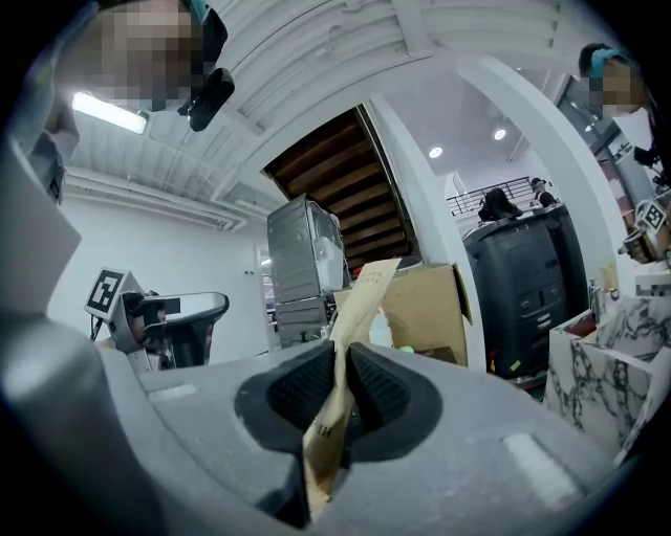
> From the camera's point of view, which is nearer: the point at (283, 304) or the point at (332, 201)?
point at (283, 304)
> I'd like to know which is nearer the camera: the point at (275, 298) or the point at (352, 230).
point at (275, 298)
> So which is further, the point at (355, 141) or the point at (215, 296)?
point at (355, 141)
